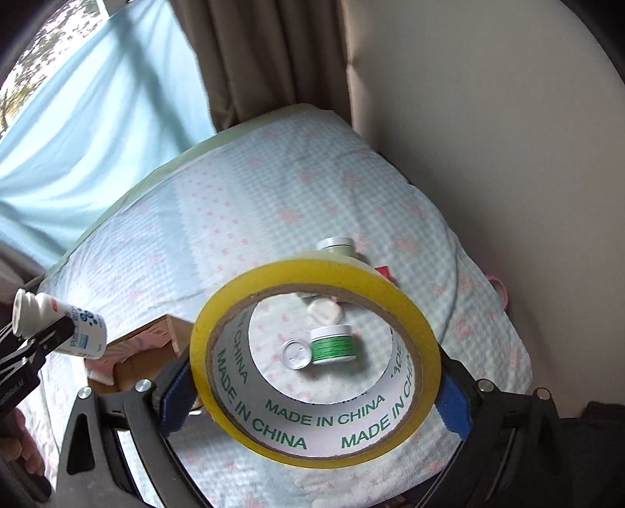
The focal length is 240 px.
- Distance from camera: which is greater, the spot at pixel (465, 126) or the spot at pixel (171, 90)?
- the spot at pixel (171, 90)
- Farther one, the spot at pixel (286, 138) or the tape roll at (313, 364)?
- the spot at pixel (286, 138)
- Along the viewing direction, how far away is the spot at pixel (386, 363)? Report lengths in centimeters.
- about 38.0cm
- I'd like the distance from the camera to the spot at pixel (171, 325). Report lengths in centimeters.
- about 34.3cm
- Of the spot at pixel (347, 274) and the spot at pixel (304, 349), which sits deeper in the scene?
- the spot at pixel (304, 349)
